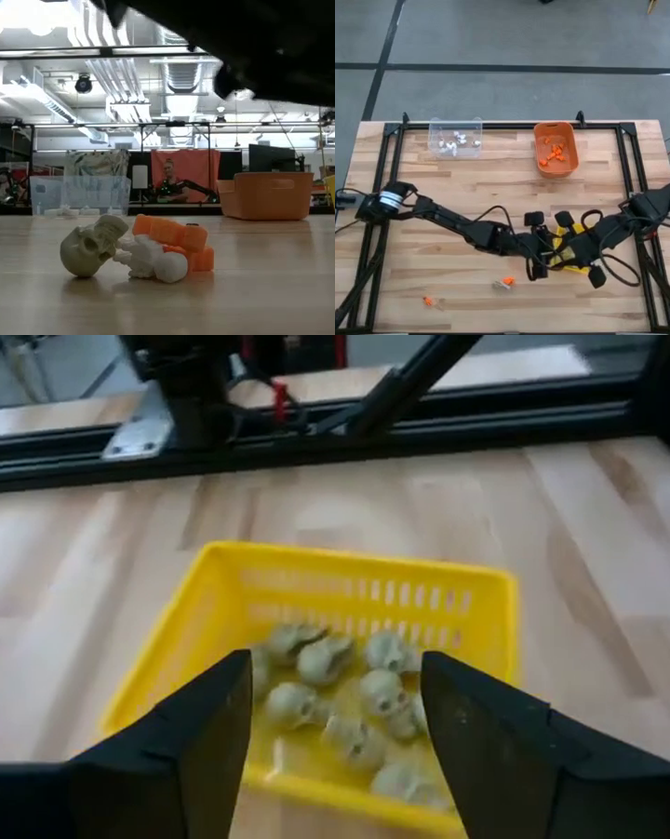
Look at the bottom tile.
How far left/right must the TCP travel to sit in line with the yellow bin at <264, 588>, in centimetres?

Centering the tool tip on the yellow bin at <264, 588> calls for a sideways translation of 2.8 centimetres to the left.

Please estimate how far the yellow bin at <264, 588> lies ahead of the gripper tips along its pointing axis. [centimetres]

In the pointing direction, the distance still to close between the jaws and the yellow bin at <264, 588> is 13.4 centimetres.

